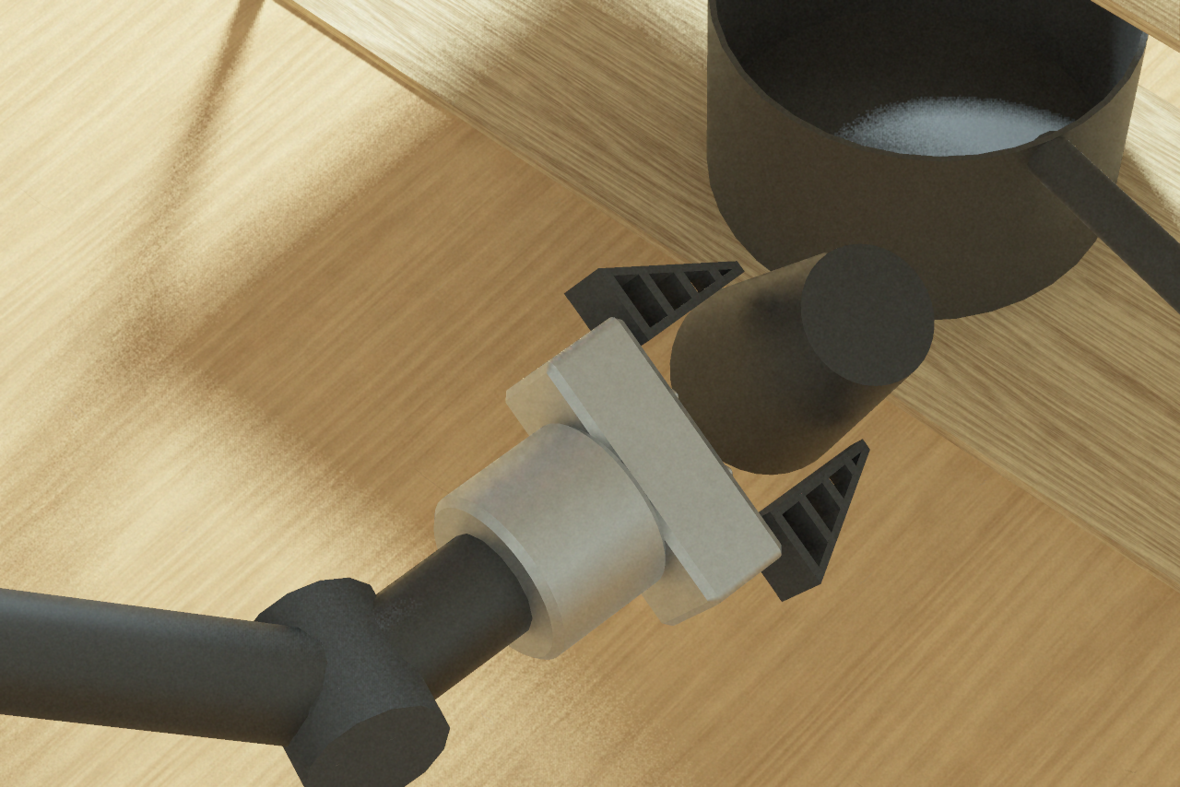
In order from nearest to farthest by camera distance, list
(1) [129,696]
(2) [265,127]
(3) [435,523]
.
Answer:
(1) [129,696]
(3) [435,523]
(2) [265,127]

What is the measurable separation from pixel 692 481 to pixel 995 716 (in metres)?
0.321

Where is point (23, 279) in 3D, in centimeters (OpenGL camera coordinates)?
(-26.3, 5.3, -181.2)

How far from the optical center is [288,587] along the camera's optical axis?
170.8 cm

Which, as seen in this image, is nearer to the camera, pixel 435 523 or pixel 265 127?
pixel 435 523

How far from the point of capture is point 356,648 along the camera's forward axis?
4.396 ft

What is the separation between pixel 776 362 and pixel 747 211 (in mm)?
380

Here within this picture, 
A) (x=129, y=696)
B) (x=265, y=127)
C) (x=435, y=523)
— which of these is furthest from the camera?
(x=265, y=127)

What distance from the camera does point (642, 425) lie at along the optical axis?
1398 mm

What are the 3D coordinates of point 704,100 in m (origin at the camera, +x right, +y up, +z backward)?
(0.055, 0.140, -1.874)

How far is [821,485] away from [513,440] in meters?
0.345

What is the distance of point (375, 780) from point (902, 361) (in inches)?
9.63

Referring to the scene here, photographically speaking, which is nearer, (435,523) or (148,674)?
(148,674)

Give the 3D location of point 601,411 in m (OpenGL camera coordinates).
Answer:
(0.004, -0.006, -1.393)

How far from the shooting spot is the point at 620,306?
1.417m

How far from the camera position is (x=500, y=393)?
69.84 inches

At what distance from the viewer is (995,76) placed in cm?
188.0

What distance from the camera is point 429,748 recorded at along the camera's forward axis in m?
1.356

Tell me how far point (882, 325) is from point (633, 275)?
3.63 inches

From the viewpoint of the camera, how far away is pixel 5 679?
1.272 meters

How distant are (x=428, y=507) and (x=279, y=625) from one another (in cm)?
39.5

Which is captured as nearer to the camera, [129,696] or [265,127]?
[129,696]

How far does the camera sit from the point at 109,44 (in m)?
1.902
